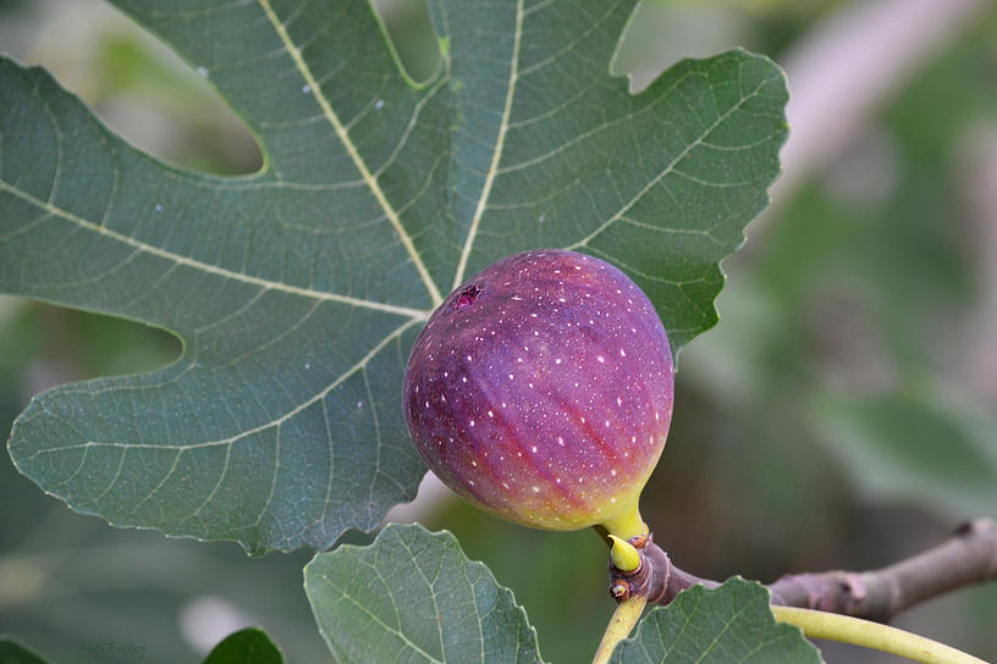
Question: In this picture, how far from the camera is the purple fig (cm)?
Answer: I'd say 26.8cm.

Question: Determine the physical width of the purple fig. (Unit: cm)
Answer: It measures about 4.4cm.

